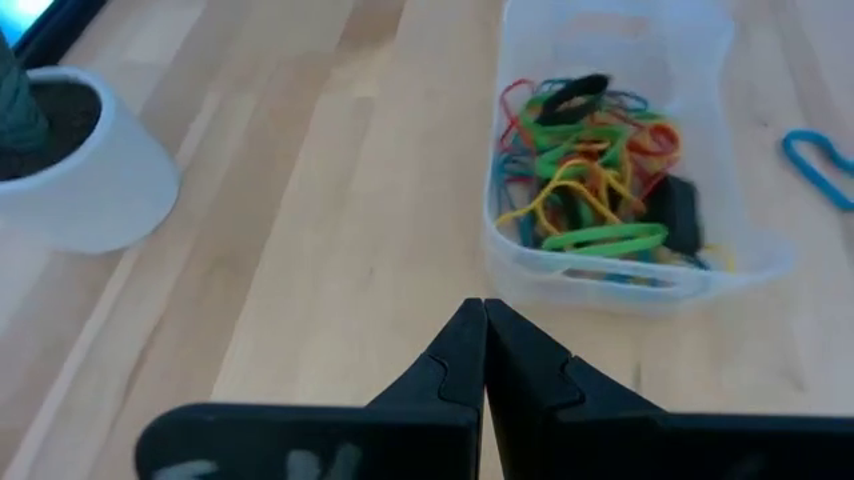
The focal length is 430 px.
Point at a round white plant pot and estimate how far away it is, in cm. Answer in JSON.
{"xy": [96, 200], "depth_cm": 25.2}
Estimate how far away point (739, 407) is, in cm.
23.2
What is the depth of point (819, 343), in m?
0.248
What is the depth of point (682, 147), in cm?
31.6
